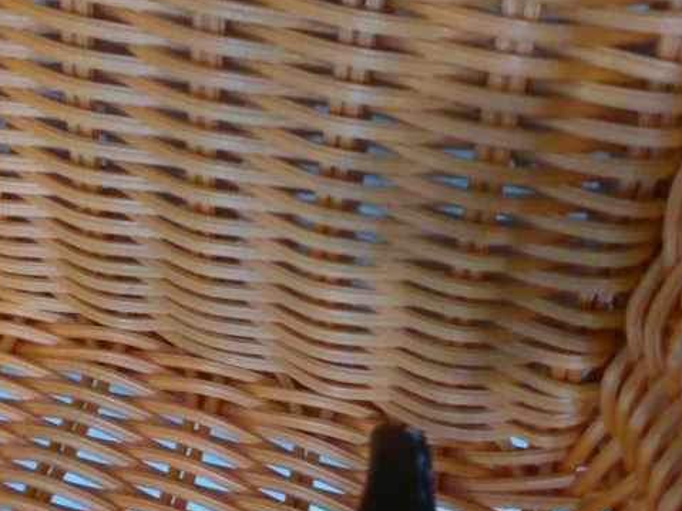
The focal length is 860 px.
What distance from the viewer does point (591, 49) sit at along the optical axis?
146 millimetres

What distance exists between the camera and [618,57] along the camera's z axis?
0.146 m

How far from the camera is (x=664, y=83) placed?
14.6 centimetres

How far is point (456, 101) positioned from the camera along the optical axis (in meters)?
0.155

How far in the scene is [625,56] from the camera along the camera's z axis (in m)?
0.145

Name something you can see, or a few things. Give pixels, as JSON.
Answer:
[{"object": "woven floor", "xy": [138, 473]}]
